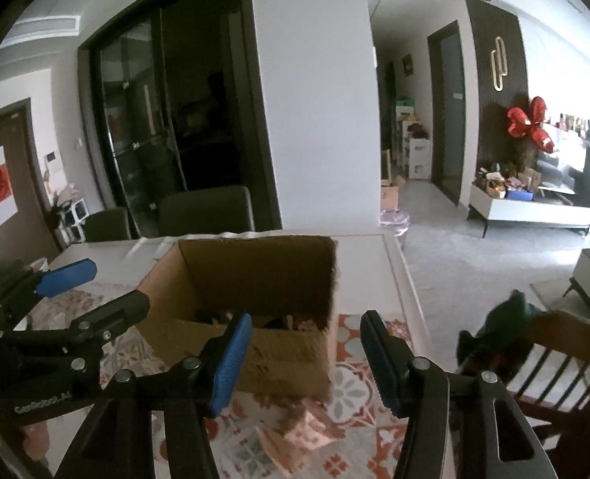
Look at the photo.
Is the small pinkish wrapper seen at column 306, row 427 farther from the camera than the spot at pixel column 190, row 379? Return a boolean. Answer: true
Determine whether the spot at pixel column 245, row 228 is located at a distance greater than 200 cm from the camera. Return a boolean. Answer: false
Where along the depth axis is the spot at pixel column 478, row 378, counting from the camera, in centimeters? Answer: 5.7 cm
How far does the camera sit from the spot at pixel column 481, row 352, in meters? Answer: 0.276 m
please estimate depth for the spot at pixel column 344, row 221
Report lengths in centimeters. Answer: 144.2 cm
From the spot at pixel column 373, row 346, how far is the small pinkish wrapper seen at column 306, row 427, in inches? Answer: 7.4 in
